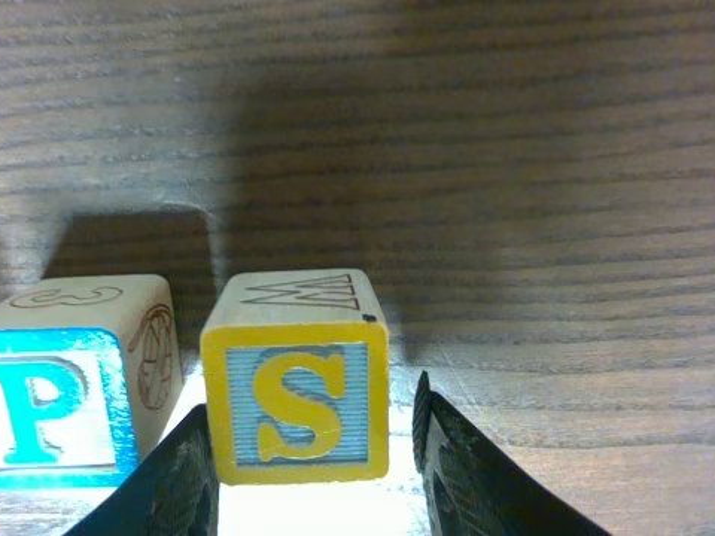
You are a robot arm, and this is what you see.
Which is farther from the spot the photo was taken from, the spot at pixel [236, 509] or the spot at pixel [468, 57]? Answer: The spot at pixel [236, 509].
How much distance separates the camera from the table located at [507, 149] (m)? Answer: 0.101m.
the depth at the spot at pixel [612, 151] (m)? Answer: 0.103m.
how far away is the spot at pixel [382, 267] from the camera in this shot
Report lengths in m. Answer: 0.105m.
What's the z-distance of the spot at pixel [659, 428] from the camera (m)? Answer: 0.121m.
Where along the depth axis is the spot at pixel [172, 176], counting from the camera (m)? Answer: 0.095m.
Between the table located at [507, 149] and the spot at pixel [659, 428], what's the distance (m)? Answer: 0.077m.
